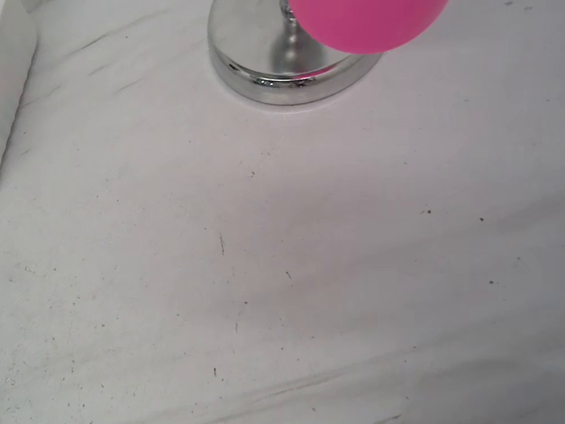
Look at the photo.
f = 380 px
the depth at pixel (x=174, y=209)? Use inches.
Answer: Looks like 11.6 inches.
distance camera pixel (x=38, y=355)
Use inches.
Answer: Roughly 9.8 inches.
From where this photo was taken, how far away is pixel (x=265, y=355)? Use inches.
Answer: About 9.9 inches from the camera.
